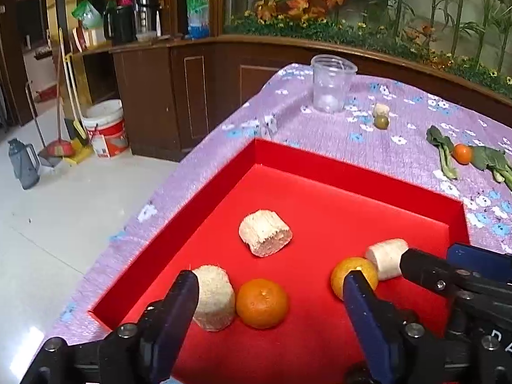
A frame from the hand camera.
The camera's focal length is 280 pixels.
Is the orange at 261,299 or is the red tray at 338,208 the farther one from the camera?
The red tray.

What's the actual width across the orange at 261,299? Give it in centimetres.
3.3 cm.

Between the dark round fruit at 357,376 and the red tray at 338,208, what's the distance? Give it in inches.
6.4 in.

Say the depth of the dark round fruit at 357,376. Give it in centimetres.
12.7 cm.

